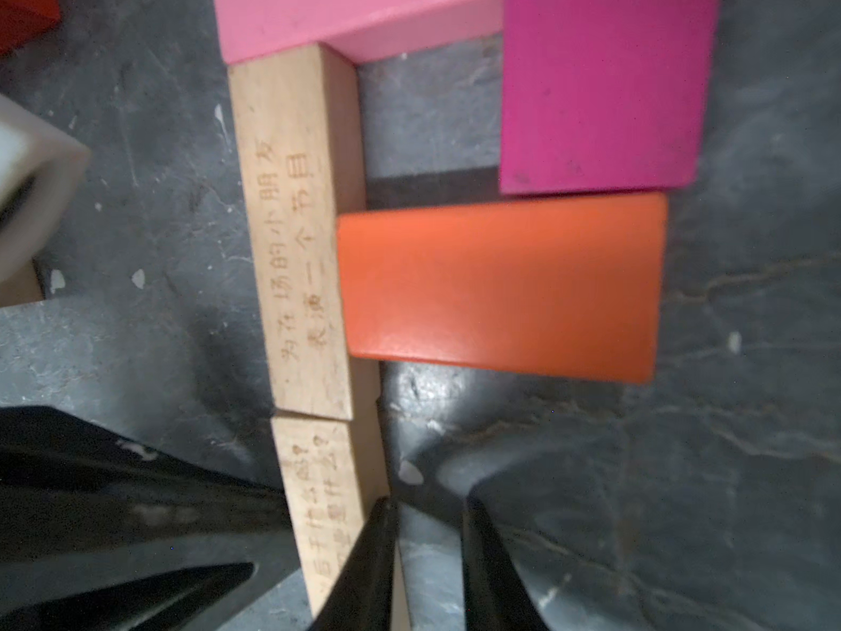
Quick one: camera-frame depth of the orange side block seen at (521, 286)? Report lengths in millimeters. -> 64 millimeters
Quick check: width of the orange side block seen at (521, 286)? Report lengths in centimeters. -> 2.9 centimeters
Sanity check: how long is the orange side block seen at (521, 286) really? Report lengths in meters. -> 0.060 meters
